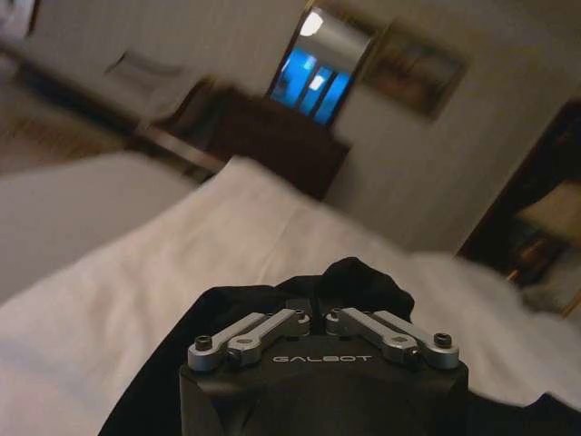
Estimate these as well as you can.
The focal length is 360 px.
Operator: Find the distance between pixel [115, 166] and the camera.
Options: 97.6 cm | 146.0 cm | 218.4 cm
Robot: 146.0 cm
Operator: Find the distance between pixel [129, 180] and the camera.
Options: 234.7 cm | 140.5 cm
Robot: 140.5 cm
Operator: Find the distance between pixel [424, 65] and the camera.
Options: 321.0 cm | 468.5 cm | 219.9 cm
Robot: 321.0 cm
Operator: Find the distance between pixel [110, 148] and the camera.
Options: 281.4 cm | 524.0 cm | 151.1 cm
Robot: 281.4 cm
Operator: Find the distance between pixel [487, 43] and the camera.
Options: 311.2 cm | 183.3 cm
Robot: 311.2 cm
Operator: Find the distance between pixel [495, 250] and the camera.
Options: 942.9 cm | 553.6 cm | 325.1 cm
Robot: 325.1 cm
